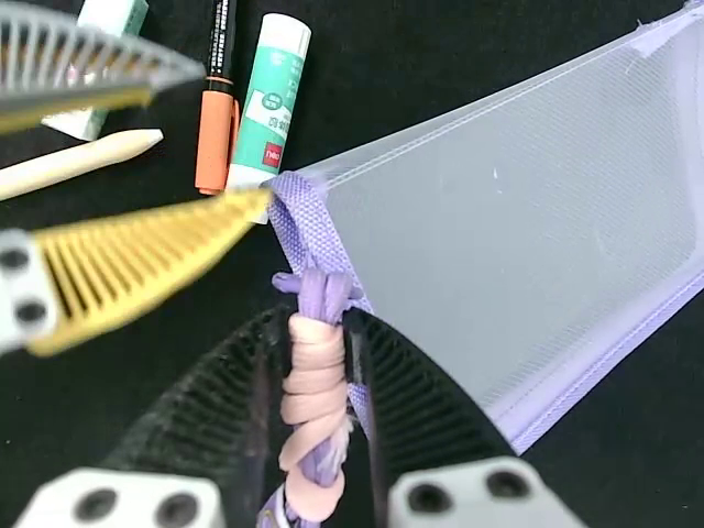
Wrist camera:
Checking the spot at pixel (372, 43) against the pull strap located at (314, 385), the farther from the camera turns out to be the spot at pixel (372, 43).
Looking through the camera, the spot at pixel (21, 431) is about 8.6 in away.
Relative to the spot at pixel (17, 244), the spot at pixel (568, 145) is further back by 5.2 in.
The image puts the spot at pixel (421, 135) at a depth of 8.6 in.
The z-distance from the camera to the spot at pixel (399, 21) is 8.4 in.
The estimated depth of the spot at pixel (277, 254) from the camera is 8.7 in.
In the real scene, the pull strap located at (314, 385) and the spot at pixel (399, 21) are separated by 6.7 in, point to point.
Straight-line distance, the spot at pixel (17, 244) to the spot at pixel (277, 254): 5.1 in.
